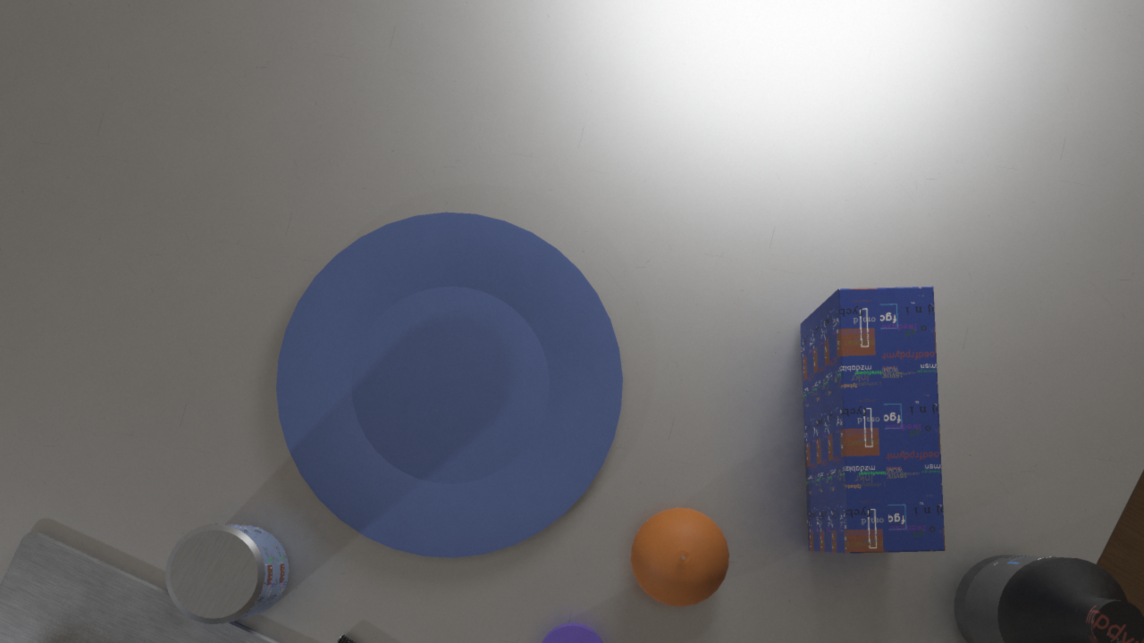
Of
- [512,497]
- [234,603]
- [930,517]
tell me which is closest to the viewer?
[930,517]

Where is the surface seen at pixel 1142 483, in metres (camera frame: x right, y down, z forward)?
(0.645, 0.183, 2.281)

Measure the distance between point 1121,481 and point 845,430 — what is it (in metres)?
0.313

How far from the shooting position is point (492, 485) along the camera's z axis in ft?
4.766

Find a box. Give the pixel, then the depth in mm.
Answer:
[872, 422], 1251 mm

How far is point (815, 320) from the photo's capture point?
1.379m

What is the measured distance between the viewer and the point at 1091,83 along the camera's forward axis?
1490 millimetres

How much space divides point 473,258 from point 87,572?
356 mm

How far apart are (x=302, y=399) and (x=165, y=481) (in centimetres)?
11.6

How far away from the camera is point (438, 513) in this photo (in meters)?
1.447

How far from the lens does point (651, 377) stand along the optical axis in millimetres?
1467

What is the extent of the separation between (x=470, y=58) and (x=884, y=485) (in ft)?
1.538

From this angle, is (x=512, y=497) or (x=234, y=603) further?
(x=512, y=497)

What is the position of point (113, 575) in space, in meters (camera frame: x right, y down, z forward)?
(-0.327, 0.182, 1.441)

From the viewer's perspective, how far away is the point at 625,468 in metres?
1.461

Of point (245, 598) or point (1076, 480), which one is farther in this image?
point (1076, 480)

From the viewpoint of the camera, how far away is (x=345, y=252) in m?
1.462

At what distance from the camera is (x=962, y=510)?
1.457 m
